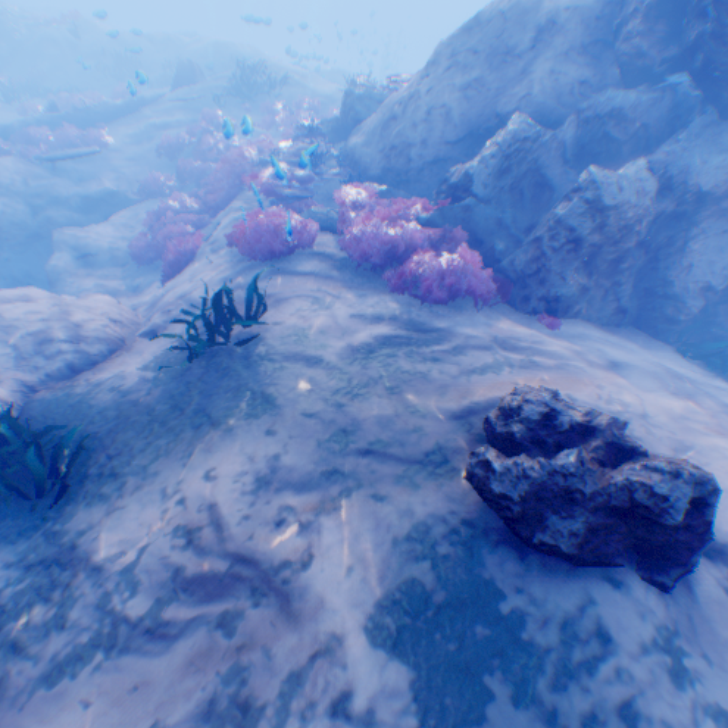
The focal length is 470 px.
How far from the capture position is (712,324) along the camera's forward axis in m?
10.2

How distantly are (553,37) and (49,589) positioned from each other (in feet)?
42.3

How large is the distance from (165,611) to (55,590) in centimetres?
130

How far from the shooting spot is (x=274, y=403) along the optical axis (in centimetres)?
551

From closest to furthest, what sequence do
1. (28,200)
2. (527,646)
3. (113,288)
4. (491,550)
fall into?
(527,646), (491,550), (113,288), (28,200)

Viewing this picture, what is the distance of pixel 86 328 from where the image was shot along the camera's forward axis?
7907 millimetres

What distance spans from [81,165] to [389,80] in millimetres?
12268

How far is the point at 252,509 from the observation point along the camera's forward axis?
4512 millimetres

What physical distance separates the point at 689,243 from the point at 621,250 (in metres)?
1.67

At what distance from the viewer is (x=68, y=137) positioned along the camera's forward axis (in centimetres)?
1843

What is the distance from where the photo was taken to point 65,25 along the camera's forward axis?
2858cm

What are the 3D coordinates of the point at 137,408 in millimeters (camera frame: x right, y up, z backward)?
(-3069, -609, -6116)

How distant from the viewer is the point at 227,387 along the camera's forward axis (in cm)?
595

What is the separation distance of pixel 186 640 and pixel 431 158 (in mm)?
11029

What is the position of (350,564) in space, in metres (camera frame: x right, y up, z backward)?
(-0.13, -1.79, -4.08)

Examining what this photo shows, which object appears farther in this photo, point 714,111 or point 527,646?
point 714,111

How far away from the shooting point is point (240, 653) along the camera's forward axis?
3.72m

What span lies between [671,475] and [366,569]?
101 inches

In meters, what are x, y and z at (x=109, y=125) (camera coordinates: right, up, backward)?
(-11.30, 10.44, -20.68)

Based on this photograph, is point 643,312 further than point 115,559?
Yes

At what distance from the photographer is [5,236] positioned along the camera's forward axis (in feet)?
49.6

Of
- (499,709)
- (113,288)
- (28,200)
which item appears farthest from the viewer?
(28,200)

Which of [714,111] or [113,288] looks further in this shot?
[113,288]
